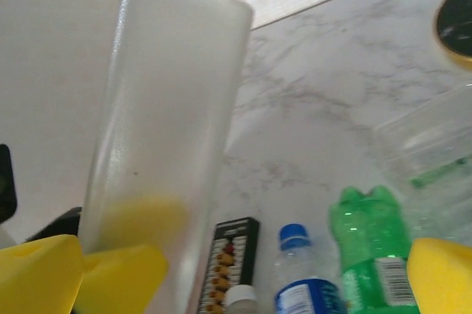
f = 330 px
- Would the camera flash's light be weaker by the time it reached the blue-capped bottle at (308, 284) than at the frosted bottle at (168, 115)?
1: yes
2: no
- 1
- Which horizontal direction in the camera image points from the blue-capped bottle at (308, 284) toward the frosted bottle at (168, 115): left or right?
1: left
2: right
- 1
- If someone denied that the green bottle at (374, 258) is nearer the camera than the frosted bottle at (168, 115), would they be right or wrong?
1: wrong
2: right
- 2
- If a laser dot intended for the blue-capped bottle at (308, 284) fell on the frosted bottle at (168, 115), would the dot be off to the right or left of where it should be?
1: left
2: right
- 1
